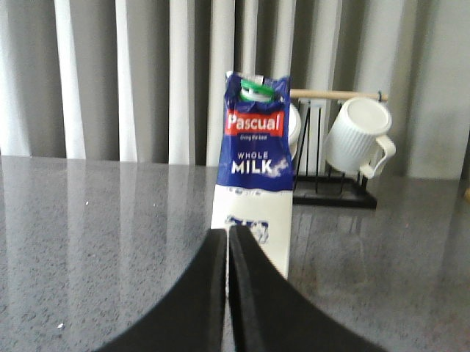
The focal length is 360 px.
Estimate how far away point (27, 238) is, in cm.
42.8
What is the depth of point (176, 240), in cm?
43.7
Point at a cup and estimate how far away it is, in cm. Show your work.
Position in the image: (356, 136)
Edge pixels: (347, 172), (381, 104)
Apparent size = sqrt((381 - 347)**2 + (172 - 104)**2) = 76 px
Physical size ~ 11.7 cm
Distance = focal length * physical size / apparent size = 360 * 11.7 / 76 = 55.4 cm
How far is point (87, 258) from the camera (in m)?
0.390
